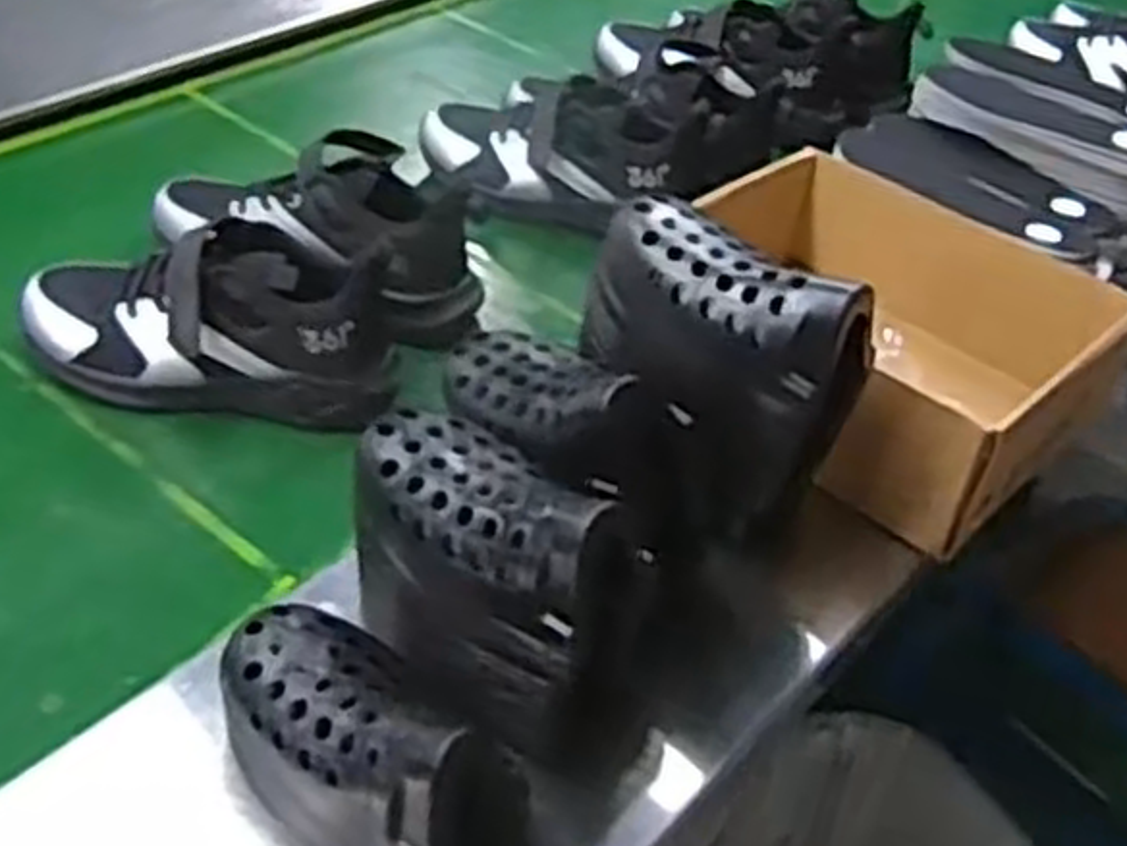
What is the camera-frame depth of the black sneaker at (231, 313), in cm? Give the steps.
Opposite edges: (18, 301), (393, 342)
Physical span across the view ~ 24.3 cm
Span in pixels = sqrt((393 - 18)**2 + (342 - 301)**2) = 377 px
Focal length ~ 1340 px
Distance from the camera = focal length * physical span / span in pixels = 1340 * 24.3 / 377 = 86.4 cm
